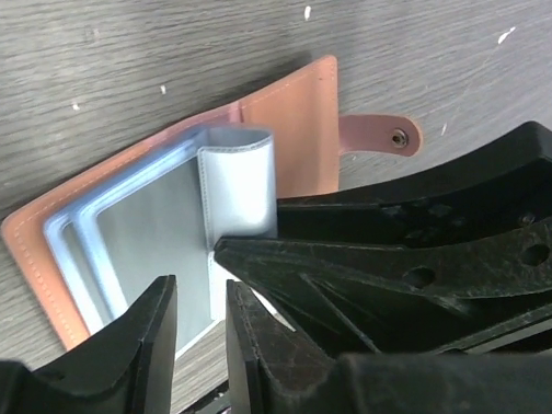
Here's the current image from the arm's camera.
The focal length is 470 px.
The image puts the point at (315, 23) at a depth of 21.9 cm.
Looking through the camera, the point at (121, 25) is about 14.9 cm away.
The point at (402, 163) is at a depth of 33.5 cm.
